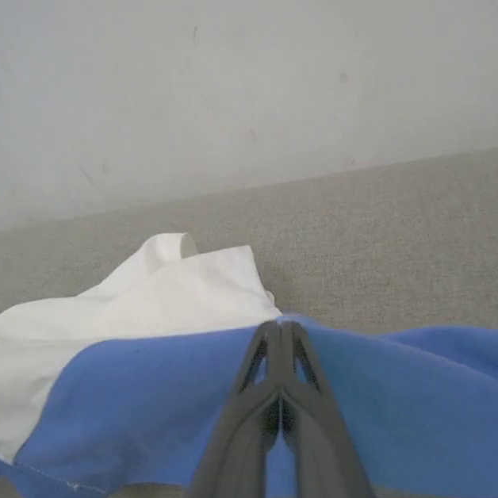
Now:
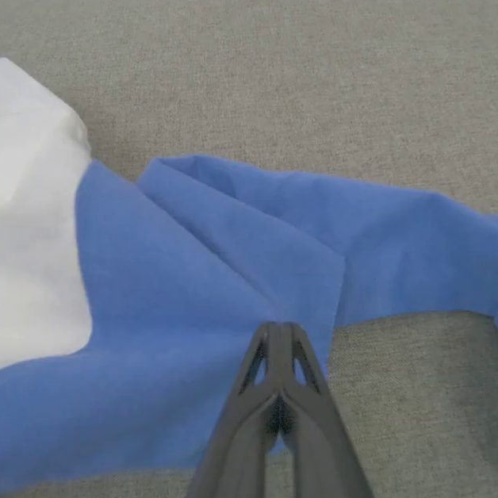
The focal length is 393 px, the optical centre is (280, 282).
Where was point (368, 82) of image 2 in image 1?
out of view
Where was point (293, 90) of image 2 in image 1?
out of view
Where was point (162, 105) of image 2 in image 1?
[381, 290]
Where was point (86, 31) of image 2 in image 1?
[307, 224]
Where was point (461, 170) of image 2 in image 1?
out of view
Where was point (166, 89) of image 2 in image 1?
[382, 276]
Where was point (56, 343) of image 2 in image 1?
out of view
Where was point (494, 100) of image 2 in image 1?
out of view
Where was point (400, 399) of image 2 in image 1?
out of view
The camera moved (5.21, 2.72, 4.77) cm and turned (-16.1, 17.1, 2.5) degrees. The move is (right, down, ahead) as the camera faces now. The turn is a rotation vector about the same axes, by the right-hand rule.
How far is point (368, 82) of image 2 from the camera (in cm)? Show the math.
In image 1: out of view, so can't triangulate
Depth by eye ≈ 22.4 cm
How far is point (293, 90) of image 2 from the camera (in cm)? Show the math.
In image 1: out of view, so can't triangulate
Depth by eye ≈ 22.1 cm
